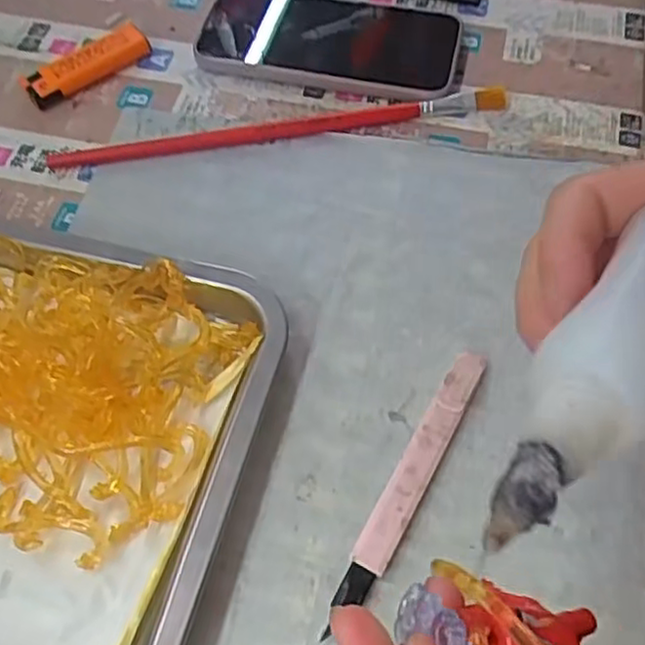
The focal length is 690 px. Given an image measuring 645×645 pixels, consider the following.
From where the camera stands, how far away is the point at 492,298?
0.353 metres

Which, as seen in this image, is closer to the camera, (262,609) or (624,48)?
(262,609)

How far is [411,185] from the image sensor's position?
1.295 ft

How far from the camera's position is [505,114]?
42.5 cm

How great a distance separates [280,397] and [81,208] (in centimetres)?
16.8

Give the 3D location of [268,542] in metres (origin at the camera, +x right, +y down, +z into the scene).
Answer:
(-0.023, 0.093, 0.293)

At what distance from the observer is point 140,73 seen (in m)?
0.455

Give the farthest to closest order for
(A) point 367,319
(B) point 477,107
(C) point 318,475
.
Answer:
(B) point 477,107
(A) point 367,319
(C) point 318,475

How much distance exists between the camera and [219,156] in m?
0.413

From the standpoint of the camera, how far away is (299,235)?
37.9 cm

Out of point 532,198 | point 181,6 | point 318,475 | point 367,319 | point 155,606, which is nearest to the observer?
point 155,606

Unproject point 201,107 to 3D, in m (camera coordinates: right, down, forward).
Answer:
(-0.075, -0.133, 0.439)

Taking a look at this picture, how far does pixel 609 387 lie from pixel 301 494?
0.190 meters

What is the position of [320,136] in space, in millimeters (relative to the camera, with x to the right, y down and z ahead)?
(-1, -112, 421)

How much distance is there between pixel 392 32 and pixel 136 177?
197 millimetres

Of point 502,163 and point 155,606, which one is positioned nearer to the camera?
point 155,606

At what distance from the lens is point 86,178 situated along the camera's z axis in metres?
0.408

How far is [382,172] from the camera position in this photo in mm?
400

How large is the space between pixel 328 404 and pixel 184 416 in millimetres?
67

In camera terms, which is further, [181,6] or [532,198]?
[181,6]

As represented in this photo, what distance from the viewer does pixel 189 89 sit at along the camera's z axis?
1.466ft

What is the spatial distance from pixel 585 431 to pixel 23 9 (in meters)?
0.515

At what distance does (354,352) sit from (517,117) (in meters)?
0.191
